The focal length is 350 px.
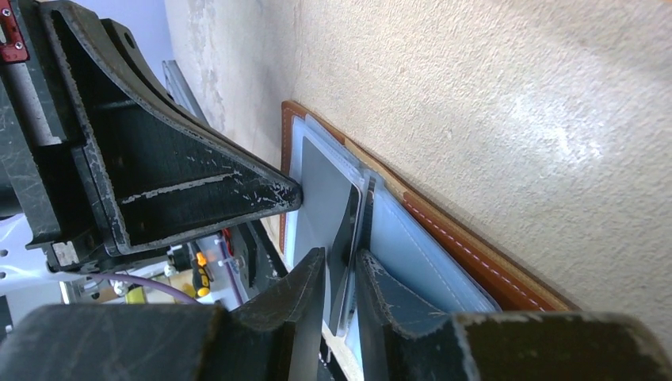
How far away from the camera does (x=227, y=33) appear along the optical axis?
0.253 m

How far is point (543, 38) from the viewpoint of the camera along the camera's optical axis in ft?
0.230

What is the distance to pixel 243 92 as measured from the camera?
0.831 ft

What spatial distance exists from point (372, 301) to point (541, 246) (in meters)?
0.043

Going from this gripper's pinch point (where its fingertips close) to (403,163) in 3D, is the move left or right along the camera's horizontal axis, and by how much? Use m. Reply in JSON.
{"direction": "right", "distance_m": 0.023}

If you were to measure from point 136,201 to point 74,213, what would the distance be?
0.023 meters

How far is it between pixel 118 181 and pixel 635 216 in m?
0.173

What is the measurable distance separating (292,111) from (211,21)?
0.525 ft

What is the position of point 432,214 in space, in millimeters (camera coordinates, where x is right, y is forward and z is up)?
(28, 108, -6)

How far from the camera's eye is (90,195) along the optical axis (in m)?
0.142

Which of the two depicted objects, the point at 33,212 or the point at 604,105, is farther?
the point at 33,212

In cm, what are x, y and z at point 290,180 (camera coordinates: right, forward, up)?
(-2.7, 17.6, 0.8)

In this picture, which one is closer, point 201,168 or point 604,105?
point 604,105

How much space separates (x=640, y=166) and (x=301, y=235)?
16.4 cm

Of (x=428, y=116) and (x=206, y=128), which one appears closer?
(x=428, y=116)

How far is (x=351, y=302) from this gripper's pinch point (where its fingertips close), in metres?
0.032

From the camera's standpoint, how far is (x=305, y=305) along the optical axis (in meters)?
0.081

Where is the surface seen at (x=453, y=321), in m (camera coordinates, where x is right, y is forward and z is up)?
(0.010, 0.032, -0.012)

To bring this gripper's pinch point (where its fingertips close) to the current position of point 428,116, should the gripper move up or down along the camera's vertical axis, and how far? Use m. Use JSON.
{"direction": "up", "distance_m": 0.050}

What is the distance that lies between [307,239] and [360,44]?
0.354ft

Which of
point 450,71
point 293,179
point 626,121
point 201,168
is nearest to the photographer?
point 626,121

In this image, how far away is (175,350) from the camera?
1.20 inches

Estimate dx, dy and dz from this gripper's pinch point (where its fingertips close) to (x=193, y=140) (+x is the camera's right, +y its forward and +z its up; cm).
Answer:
(-6.5, 0.7, 5.1)

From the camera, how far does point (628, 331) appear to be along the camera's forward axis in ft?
0.104

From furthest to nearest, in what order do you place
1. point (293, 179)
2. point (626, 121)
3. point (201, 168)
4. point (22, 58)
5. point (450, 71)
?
point (293, 179) → point (201, 168) → point (22, 58) → point (450, 71) → point (626, 121)

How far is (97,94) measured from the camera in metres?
0.138

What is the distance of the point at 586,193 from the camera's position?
0.071 metres
